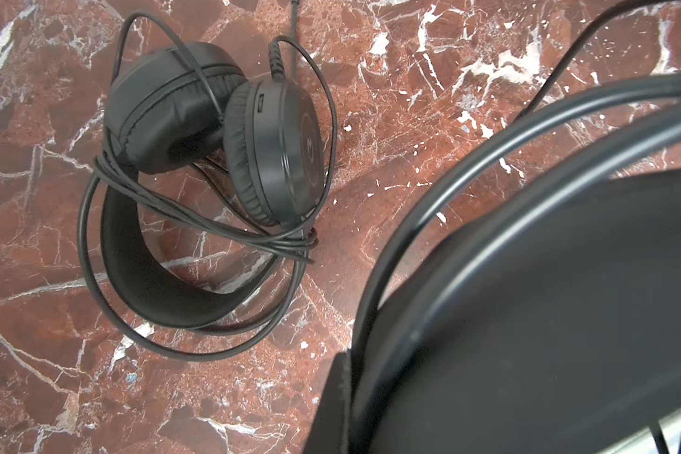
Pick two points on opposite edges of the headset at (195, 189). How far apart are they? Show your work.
True size ≈ 15.7 cm
Endpoints: (93, 166), (316, 216)
Size in pixels = sqrt((316 - 93)^2 + (216 - 166)^2) = 229 px
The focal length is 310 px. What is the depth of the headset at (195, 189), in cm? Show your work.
Distance from the camera = focal length * true size / size in pixels = 310 * 15.7 / 229 = 21.3 cm
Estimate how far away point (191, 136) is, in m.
0.224
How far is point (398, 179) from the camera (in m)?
0.288
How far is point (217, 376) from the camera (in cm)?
28.9
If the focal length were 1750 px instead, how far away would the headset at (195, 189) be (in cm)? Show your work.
Distance from the camera = focal length * true size / size in pixels = 1750 * 15.7 / 229 = 120.0 cm
